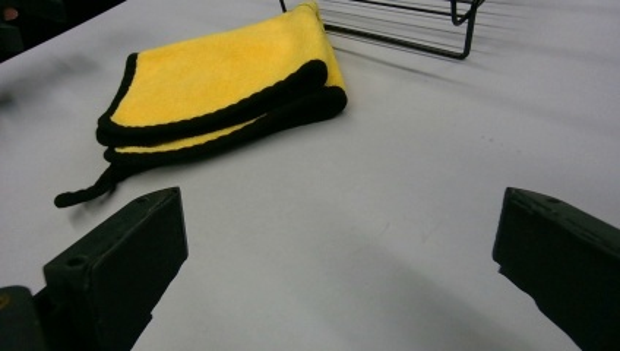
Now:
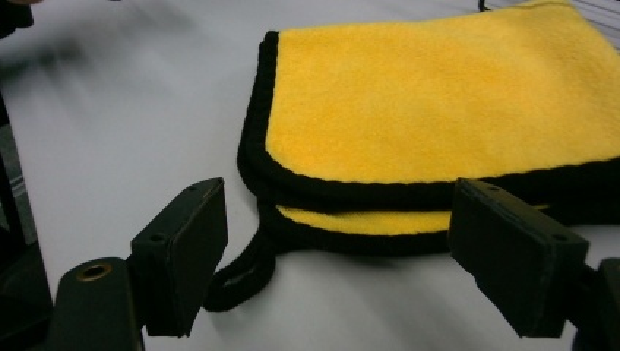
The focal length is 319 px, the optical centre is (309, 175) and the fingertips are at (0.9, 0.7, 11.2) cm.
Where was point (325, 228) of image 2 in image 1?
[137, 152]
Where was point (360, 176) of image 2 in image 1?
[164, 120]
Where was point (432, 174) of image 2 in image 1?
[204, 111]
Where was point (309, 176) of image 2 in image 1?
[132, 126]
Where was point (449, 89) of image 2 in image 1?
[232, 65]
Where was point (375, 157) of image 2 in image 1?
[177, 109]
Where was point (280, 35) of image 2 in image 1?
[139, 55]
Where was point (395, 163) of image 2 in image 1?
[187, 110]
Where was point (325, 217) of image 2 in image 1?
[141, 147]
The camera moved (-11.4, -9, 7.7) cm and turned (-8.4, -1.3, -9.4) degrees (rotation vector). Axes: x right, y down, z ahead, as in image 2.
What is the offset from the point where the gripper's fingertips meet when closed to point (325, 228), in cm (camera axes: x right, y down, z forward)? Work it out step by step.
In image 1: (137, 152)
Lens distortion: small
Corrected for the turn = (137, 152) rotated by (8.4, 1.3, 9.4) degrees = (152, 77)
Shift in x = 152 - 325 = -173 px
Pixels from centre = 152 - 309 = -157 px
Depth = (focal length · move right - pixels from centre · move ahead) / shift = (319 · (-11.4) - (-157) · 7.7) / (-173) = (-3636.6 - (-1208.9)) / (-173) = -2427.7 / (-173) = 14.0 cm
Right of the camera = (x - centre x) · depth / focal length = (325 - 309) · 14.0 / 319 = 0.7 cm
Down from the camera = (y - centre y) · depth / focal length = (228 - 175) · 14.0 / 319 = 2.3 cm
From the fingertips = (right, down, depth) - fingertips = (0.7, 2.3, 14.0) - (0.9, 0.7, 11.2) = (-0.2, 1.6, 2.8) cm
Between the fingers? no
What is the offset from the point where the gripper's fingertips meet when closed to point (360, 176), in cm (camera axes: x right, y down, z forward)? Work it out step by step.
In image 1: (164, 120)
Lens distortion: small
Corrected for the turn = (164, 120) rotated by (8.4, 1.3, 9.4) degrees = (182, 48)
Shift in x = 182 - 360 = -178 px
Pixels from centre = 182 - 309 = -127 px
Depth = (focal length · move right - pixels from centre · move ahead) / shift = (319 · (-11.4) - (-127) · 7.7) / (-178) = (-3636.6 - (-977.9)) / (-178) = -2658.7 / (-178) = 14.9 cm
Right of the camera = (x - centre x) · depth / focal length = (360 - 309) · 14.9 / 319 = 2.4 cm
Down from the camera = (y - centre y) · depth / focal length = (176 - 175) · 14.9 / 319 = 0.0 cm
From the fingertips = (right, down, depth) - fingertips = (2.4, 0.0, 14.9) - (0.9, 0.7, 11.2) = (1.5, -0.7, 3.7) cm
Between the fingers? no
